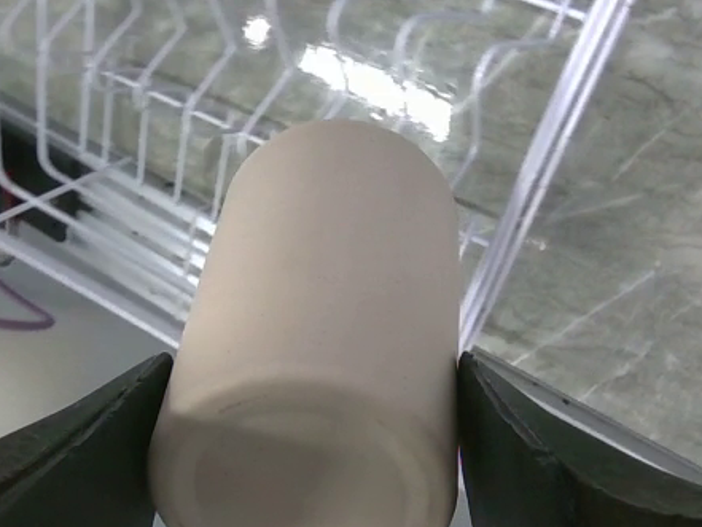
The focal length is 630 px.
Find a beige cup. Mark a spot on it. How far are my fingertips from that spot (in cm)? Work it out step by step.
Where the fingertips would meet: pixel (312, 373), depth ≈ 14.9 cm
Beige cup: pixel (303, 449), depth ≈ 11.2 cm
Forward = object depth - fingertip depth = 11.2 - 14.9 = -3.7 cm
Right of the fingertips ≈ 0.0 cm
Down from the fingertips ≈ 0.9 cm
Distance = √(forward² + right² + down²) = √((-3.7)² + 0.0² + 0.9²) = 3.8 cm
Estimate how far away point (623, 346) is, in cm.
32.9
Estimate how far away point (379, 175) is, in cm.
14.7
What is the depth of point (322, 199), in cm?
14.0
